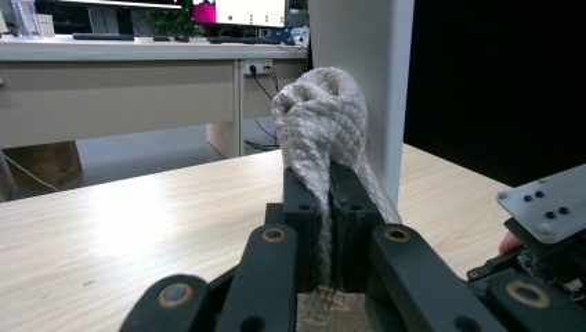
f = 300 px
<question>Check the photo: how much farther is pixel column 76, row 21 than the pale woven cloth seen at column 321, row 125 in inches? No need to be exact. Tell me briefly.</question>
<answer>Something like 118 inches.</answer>
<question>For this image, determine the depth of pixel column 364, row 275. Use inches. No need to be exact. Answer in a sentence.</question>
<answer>That's 3 inches.</answer>
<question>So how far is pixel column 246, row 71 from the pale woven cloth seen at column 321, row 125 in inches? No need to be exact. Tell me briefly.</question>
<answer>Roughly 66 inches in a straight line.</answer>
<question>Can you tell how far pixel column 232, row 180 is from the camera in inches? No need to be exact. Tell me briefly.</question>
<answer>Approximately 19 inches.</answer>
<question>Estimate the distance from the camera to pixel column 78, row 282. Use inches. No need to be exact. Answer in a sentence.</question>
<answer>The depth is 11 inches.</answer>
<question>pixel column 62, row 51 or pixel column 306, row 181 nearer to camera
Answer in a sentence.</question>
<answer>The closer one is pixel column 306, row 181.</answer>
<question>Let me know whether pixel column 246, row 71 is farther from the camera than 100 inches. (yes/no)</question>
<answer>No</answer>
